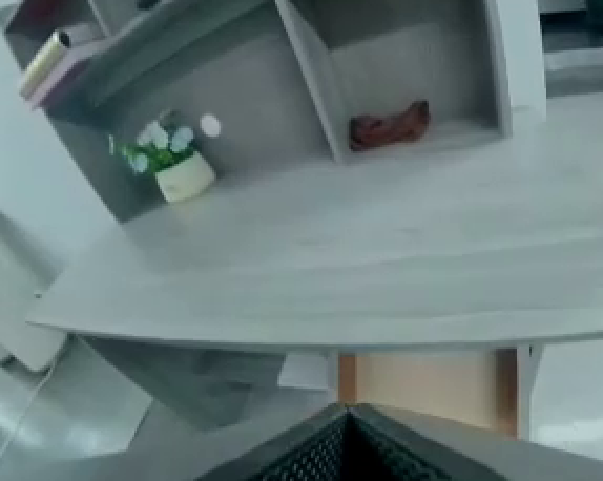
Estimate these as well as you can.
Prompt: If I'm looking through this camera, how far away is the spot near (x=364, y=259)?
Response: Approximately 0.283 m

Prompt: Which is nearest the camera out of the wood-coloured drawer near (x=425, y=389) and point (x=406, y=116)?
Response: The wood-coloured drawer near (x=425, y=389)

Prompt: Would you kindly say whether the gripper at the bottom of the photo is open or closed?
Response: The gripper appears to be closed.

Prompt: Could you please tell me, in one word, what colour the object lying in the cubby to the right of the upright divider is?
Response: Brown

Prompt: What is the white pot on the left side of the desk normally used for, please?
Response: Holding plants or flowers

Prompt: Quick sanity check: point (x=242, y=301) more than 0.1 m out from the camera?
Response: Yes

